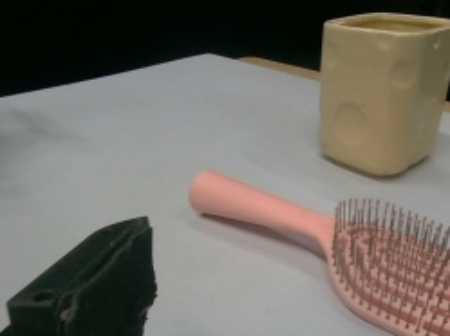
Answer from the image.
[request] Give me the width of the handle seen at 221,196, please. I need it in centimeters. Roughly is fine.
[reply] 2
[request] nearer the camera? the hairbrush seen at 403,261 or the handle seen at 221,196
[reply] hairbrush
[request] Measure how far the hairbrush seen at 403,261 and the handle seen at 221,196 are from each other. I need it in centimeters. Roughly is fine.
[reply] 12
